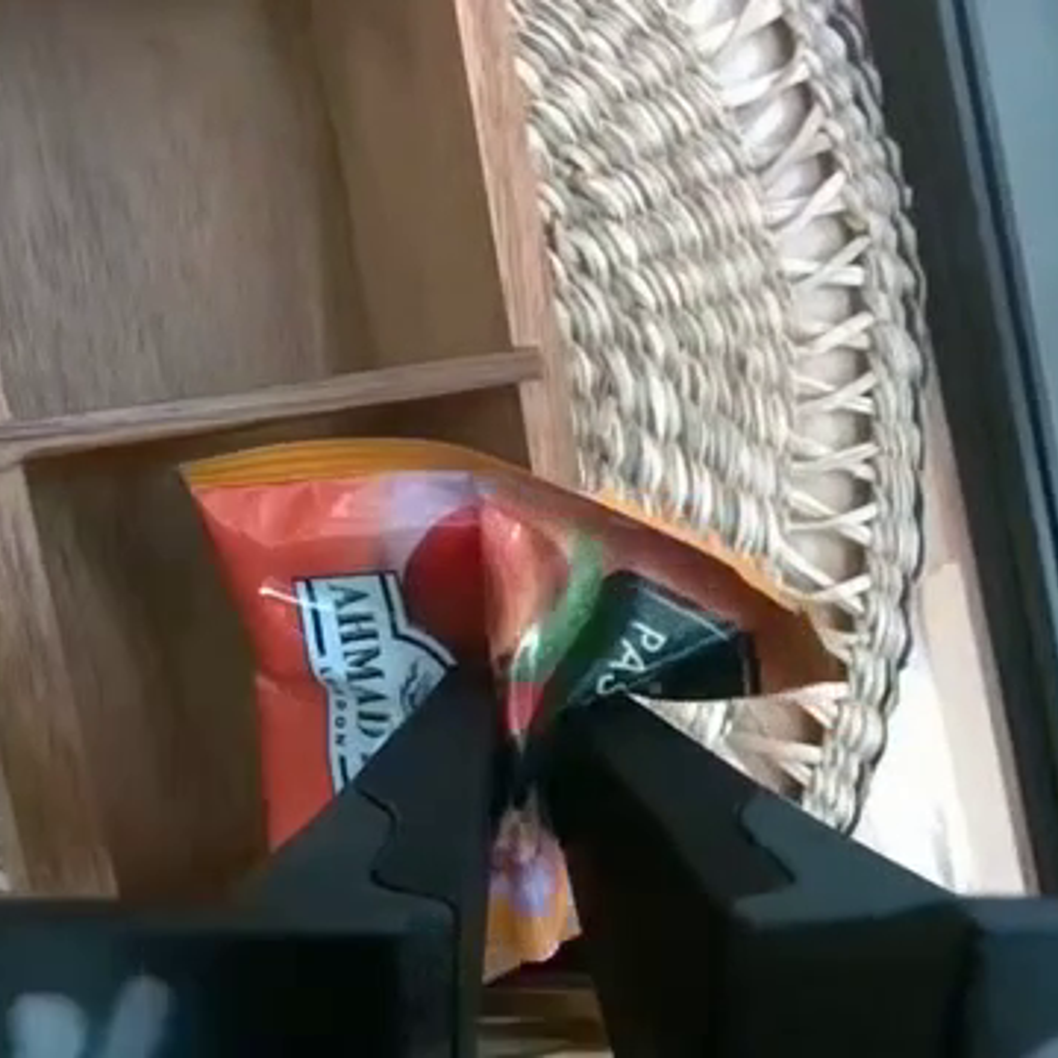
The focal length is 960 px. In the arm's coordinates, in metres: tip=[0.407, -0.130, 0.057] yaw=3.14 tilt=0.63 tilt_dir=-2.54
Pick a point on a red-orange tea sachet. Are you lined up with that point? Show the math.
Red-orange tea sachet: at (365, 636)
Spot straight below the gripper: (292, 635)
Offset right in the image: about -0.019 m (measured parallel to the ground, though from here the point appears right of the landing spot)
Offset up in the image: about 0.008 m
Image right, in the arm's axes = (cos(yaw), sin(yaw)) = (cos(3.14), sin(3.14)) = (-1.000, 0.002)
Image up, in the arm's axes = (-sin(yaw), cos(yaw)) = (-0.002, -1.000)
Move = offset right * image right + offset up * image up = -0.019 * (-1.000, 0.002) + 0.008 * (-0.002, -1.000) = (0.019, -0.008) m
Target = tip + move = (0.407, -0.130) + (0.019, -0.008) = (0.426, -0.138) m
Distance to move = sqrt(0.019^2 + (-0.008)^2) = 0.021 m
Lined up (within 0.02 m)? 0.021 >= 0.02, so no
